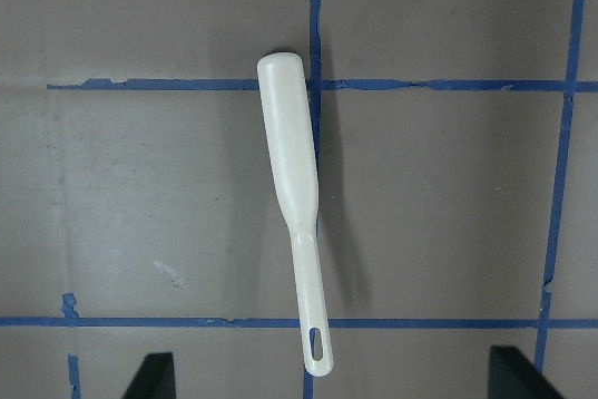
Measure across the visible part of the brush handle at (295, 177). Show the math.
Real span ≈ 28.3 cm
Endpoints: (278, 53), (322, 374)
Span in pixels = √((322 − 278)² + (374 − 53)²) = 324 px
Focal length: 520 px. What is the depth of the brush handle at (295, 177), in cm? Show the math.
Depth = focal length × real span ÷ span in pixels = 520 × 28.3 ÷ 324 = 45.4 cm
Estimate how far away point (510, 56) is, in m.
0.476
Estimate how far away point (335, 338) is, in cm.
53.1
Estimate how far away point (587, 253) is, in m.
0.513
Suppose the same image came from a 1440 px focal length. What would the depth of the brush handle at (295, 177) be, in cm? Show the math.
Depth = focal length × real span ÷ span in pixels = 1440 × 28.3 ÷ 324 = 125.8 cm
